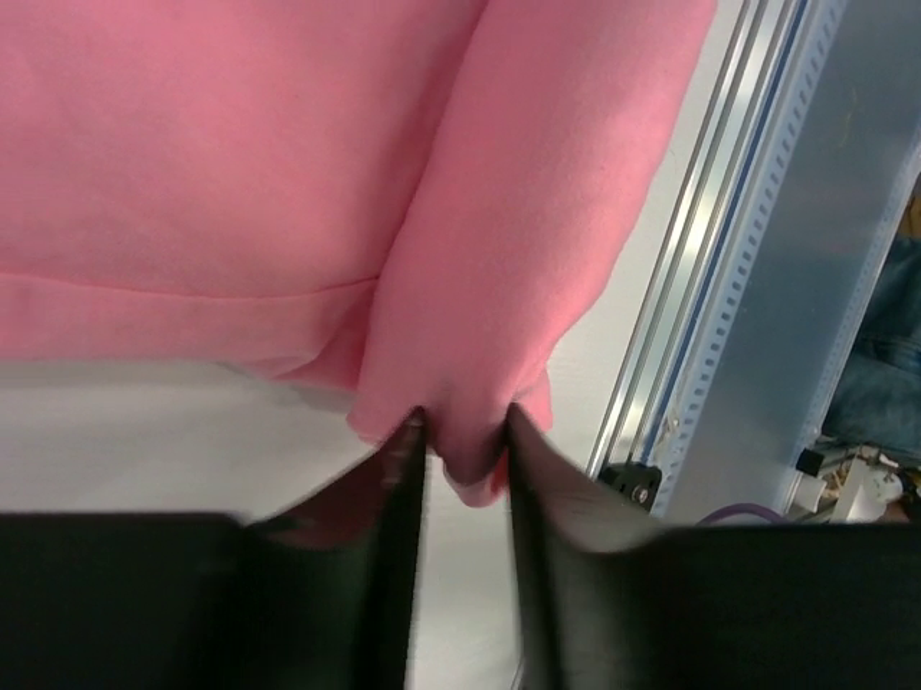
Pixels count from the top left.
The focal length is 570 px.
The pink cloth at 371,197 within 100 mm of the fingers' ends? Yes.
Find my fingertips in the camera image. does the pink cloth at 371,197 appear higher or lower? Higher.
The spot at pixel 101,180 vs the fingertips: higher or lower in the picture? Higher.
